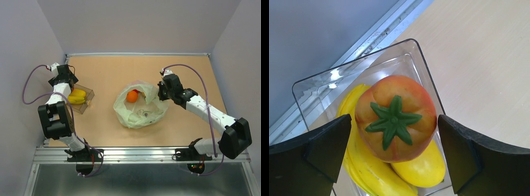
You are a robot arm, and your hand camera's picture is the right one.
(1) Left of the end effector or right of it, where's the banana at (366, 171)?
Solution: left
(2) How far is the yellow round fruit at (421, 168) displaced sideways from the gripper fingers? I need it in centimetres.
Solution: 3.2 to the right
